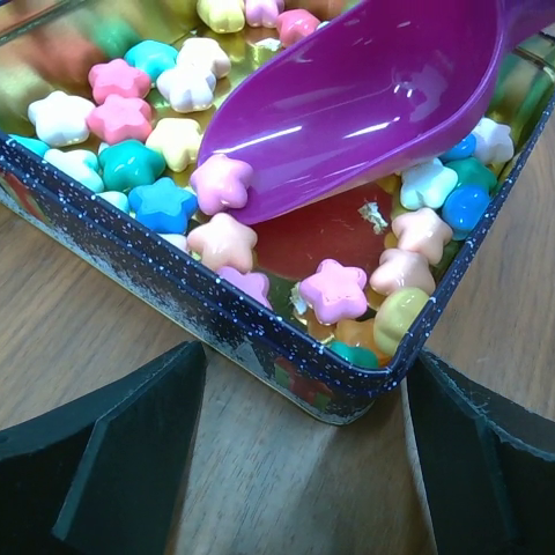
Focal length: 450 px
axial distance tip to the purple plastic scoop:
85 mm
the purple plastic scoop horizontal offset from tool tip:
30 mm right
